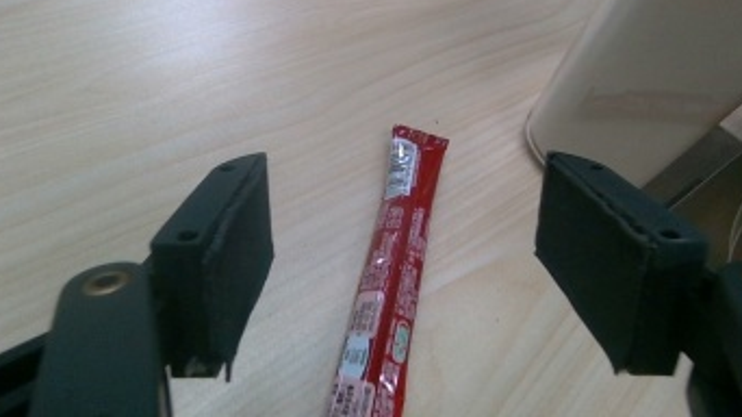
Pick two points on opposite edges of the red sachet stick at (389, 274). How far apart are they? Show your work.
True size ≈ 2.1 cm
Edge pixels: (362, 270), (420, 280)
Size in pixels = √((420 − 362)² + (280 − 270)²) = 59 px
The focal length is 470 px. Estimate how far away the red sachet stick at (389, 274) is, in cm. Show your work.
Depth = focal length × true size / size in pixels = 470 × 2.1 / 59 = 16.7 cm
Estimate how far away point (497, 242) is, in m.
0.201
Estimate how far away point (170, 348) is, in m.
0.070
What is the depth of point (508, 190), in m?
0.222
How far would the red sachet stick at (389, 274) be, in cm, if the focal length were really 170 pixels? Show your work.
Depth = focal length × true size / size in pixels = 170 × 2.1 / 59 = 6.1 cm
